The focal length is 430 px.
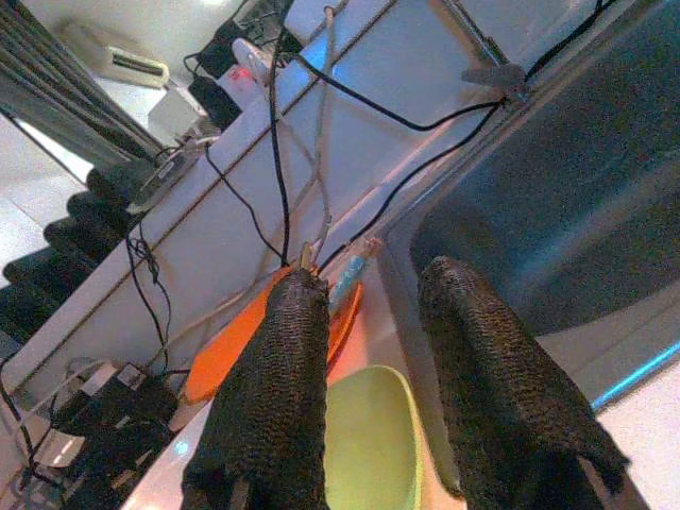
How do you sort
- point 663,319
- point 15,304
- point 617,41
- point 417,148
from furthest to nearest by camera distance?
1. point 15,304
2. point 417,148
3. point 617,41
4. point 663,319

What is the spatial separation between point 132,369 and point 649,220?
0.71 meters

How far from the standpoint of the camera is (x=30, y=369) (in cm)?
69.0

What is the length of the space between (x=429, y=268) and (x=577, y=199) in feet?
1.61

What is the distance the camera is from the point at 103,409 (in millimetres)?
596

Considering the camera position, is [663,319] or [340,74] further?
[340,74]

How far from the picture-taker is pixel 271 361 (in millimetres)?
67

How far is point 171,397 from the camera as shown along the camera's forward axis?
658 mm

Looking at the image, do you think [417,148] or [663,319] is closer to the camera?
[663,319]

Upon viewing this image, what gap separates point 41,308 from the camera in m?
0.69

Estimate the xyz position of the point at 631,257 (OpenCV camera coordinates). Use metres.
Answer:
(0.299, 0.001, 0.442)

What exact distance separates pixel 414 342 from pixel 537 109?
33.9cm

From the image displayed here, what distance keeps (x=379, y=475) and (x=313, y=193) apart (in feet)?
1.44

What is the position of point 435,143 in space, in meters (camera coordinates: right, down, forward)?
(0.122, -0.150, 0.573)

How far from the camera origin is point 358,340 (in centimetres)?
37.3

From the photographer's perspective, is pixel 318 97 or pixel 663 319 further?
pixel 318 97

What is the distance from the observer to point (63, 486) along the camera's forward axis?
0.61 meters

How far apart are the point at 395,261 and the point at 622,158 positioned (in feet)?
0.97

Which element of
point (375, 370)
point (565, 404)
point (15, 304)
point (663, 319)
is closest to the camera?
point (565, 404)

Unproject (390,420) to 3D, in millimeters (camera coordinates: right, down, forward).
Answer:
(26, 90, 236)

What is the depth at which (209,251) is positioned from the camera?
620 millimetres

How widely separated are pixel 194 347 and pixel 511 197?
506 millimetres

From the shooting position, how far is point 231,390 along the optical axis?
66 mm
